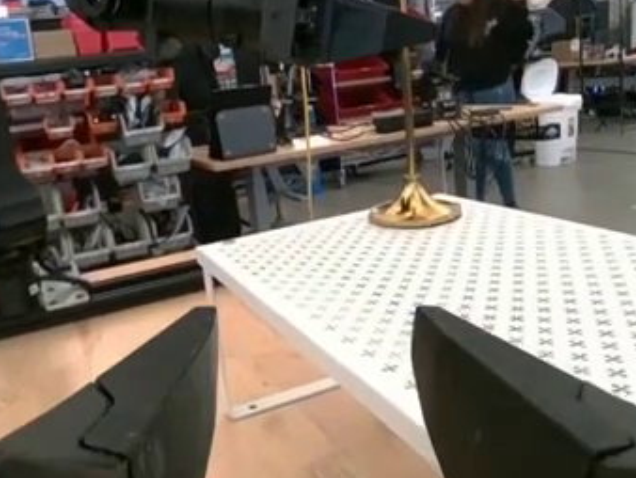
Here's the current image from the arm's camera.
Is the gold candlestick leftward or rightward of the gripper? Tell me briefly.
Confirmed: right.
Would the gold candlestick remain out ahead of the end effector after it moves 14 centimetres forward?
yes
